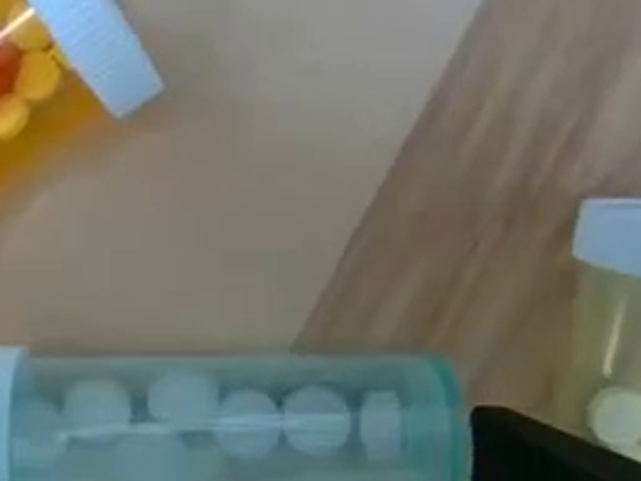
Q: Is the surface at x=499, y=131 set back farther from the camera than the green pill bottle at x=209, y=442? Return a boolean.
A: true
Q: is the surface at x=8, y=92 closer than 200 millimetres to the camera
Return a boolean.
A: true
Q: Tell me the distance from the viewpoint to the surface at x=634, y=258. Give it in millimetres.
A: about 102 millimetres
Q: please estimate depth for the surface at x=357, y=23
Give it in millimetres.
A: about 113 millimetres
